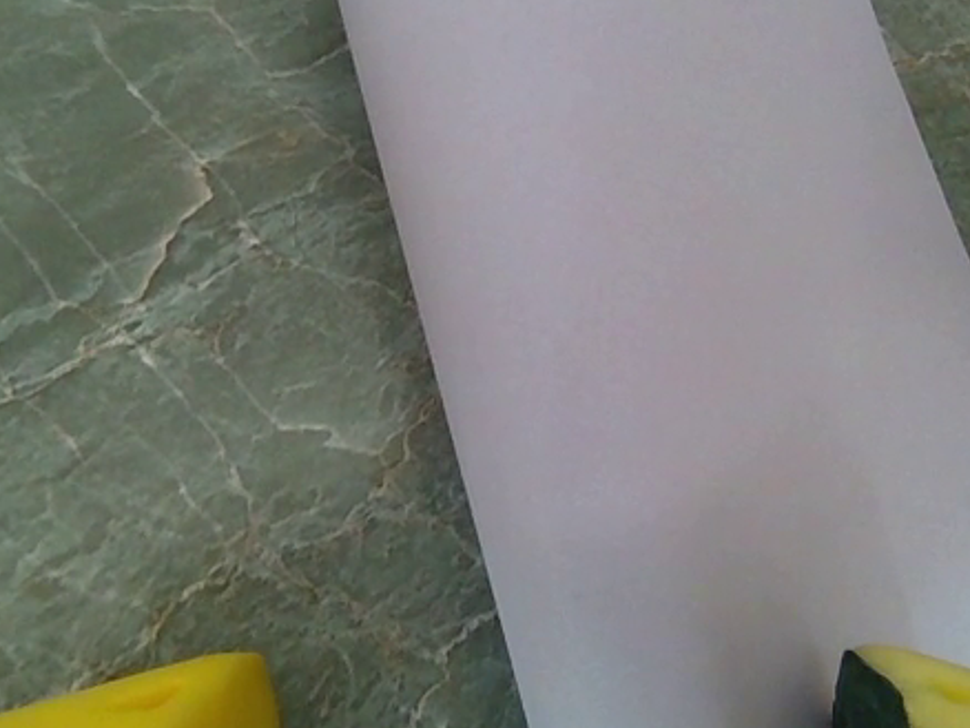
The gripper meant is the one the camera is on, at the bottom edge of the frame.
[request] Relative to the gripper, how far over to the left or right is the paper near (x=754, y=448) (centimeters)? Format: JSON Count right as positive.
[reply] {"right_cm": 2.6}
